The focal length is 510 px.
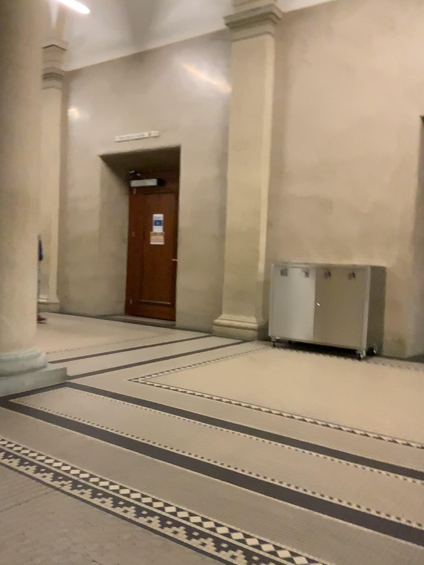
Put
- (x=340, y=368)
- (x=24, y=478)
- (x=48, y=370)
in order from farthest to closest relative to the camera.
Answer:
1. (x=340, y=368)
2. (x=48, y=370)
3. (x=24, y=478)

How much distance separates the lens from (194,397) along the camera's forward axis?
364cm

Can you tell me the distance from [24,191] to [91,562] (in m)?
2.77

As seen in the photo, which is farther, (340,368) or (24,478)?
(340,368)

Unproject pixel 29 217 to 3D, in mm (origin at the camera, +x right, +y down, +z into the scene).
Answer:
(-1340, -474, 3746)

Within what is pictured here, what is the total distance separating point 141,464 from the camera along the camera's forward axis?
2.43 m

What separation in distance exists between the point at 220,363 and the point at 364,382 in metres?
1.29

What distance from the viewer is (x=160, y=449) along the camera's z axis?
2.62 meters

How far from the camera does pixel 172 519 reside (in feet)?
6.31

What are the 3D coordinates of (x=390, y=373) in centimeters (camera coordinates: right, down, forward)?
(165, 84, 471)

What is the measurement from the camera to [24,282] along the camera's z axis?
3773mm

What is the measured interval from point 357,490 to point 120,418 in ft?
4.78

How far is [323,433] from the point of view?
9.93ft

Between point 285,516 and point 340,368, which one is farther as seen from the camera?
point 340,368

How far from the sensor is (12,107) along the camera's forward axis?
360cm

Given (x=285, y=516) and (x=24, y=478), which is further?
(x=24, y=478)

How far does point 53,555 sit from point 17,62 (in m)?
3.24

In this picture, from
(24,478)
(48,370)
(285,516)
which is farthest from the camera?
(48,370)

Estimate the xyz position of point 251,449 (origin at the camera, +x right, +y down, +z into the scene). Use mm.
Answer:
(210, 881, 2689)

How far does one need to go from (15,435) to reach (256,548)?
5.06ft

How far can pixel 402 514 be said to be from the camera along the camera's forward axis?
205 cm

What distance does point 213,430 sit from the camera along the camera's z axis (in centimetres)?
296

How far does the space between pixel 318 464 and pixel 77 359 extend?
108 inches
